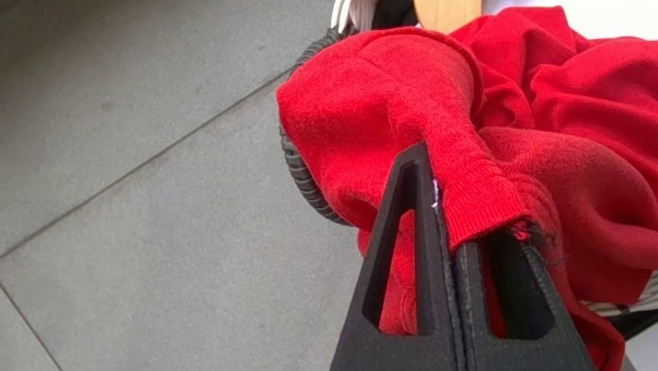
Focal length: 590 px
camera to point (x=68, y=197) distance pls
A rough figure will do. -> 30 inches or so.
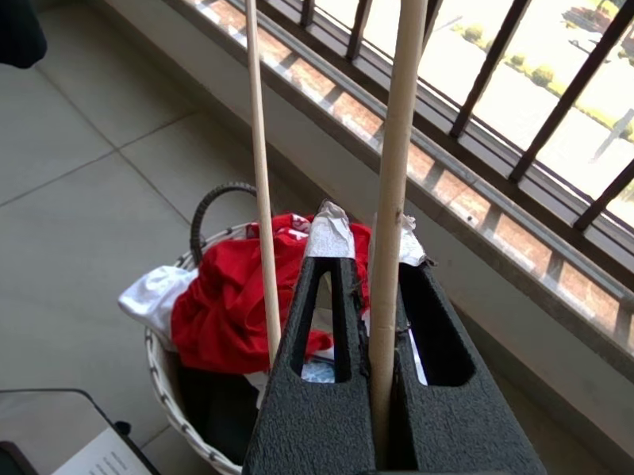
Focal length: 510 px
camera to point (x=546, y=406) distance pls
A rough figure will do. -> 37 inches or so.
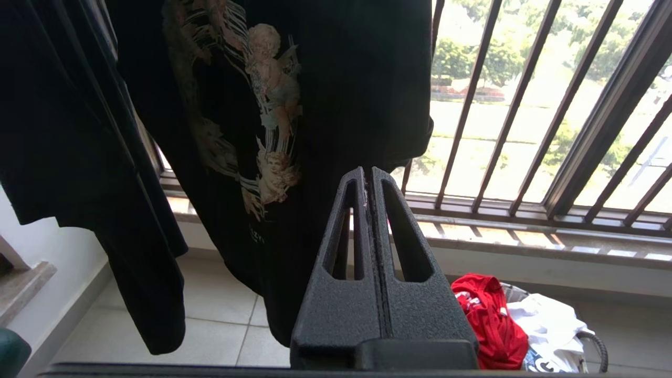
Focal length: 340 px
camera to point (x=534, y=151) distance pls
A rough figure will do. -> 40 inches or so.
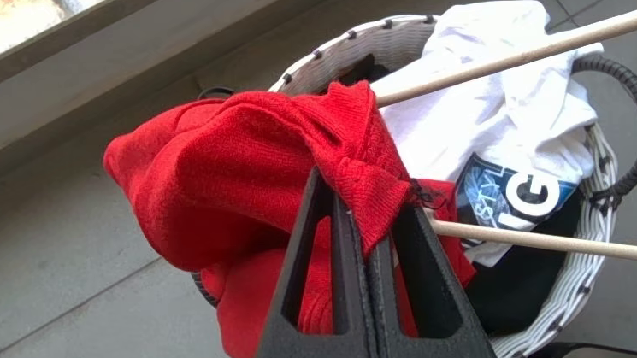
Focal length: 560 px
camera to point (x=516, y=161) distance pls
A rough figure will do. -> 20 inches or so.
